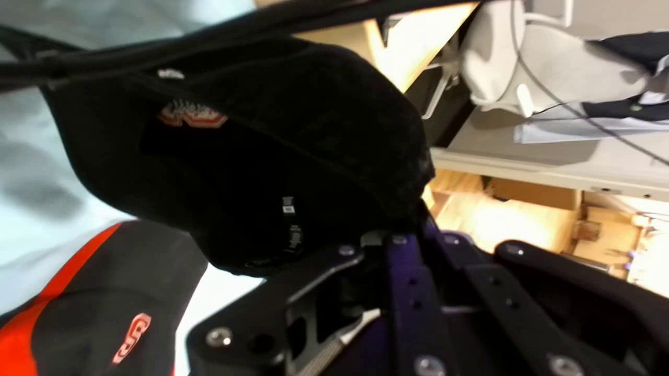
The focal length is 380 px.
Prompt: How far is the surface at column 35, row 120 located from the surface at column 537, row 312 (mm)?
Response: 405

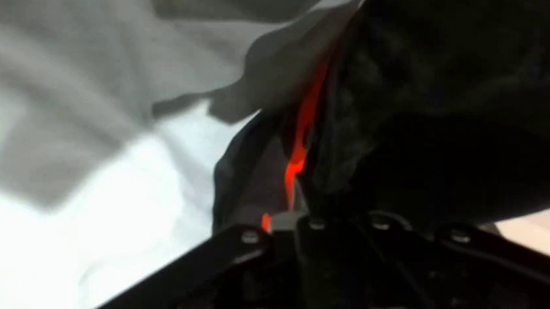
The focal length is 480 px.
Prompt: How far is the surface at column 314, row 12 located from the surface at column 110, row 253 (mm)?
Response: 190

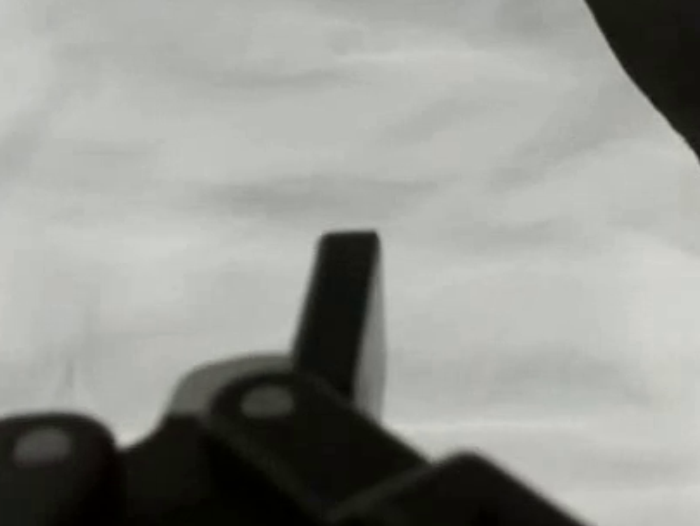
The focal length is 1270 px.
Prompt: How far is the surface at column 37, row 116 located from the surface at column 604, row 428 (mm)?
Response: 236

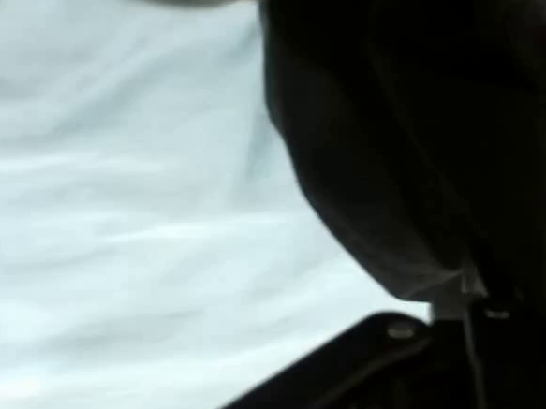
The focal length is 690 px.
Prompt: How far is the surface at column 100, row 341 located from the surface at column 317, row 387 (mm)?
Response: 220

